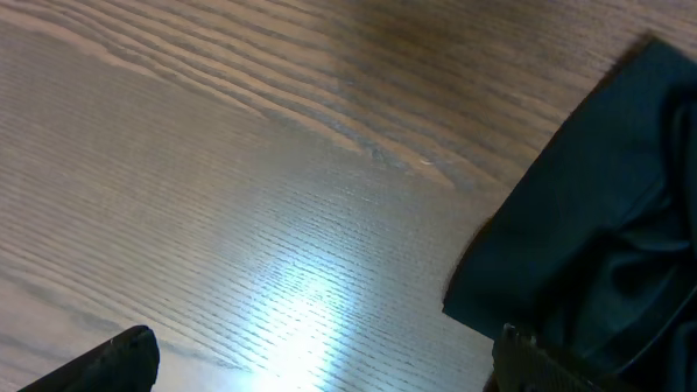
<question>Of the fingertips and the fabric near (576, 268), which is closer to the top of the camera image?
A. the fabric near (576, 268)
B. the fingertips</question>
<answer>A</answer>
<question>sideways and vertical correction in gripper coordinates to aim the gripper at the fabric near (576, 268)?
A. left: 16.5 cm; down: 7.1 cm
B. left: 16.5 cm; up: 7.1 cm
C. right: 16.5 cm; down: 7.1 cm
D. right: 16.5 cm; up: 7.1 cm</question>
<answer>C</answer>
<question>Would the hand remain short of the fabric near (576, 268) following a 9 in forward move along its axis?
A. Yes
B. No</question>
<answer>B</answer>
